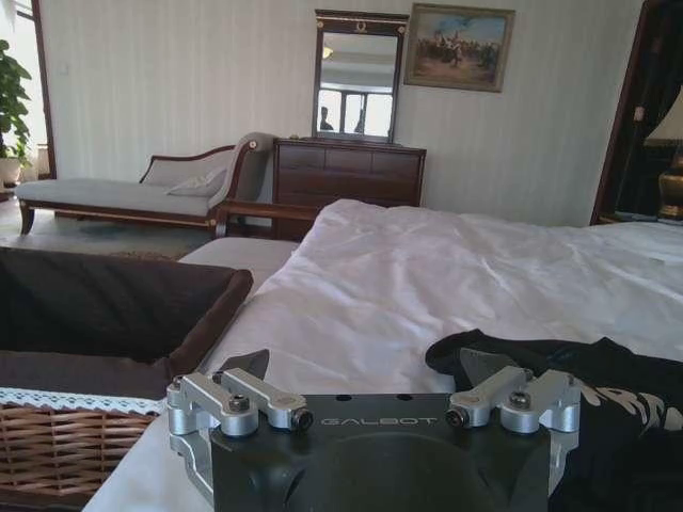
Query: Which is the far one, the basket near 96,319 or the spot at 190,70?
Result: spot at 190,70
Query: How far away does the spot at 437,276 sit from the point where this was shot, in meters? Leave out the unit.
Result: 0.842
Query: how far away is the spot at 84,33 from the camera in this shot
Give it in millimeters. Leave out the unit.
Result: 3414
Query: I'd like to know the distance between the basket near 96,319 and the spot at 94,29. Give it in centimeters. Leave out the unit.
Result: 375.6
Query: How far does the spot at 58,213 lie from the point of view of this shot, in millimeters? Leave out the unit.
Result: 3615
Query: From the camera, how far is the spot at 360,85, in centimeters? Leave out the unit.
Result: 338.9
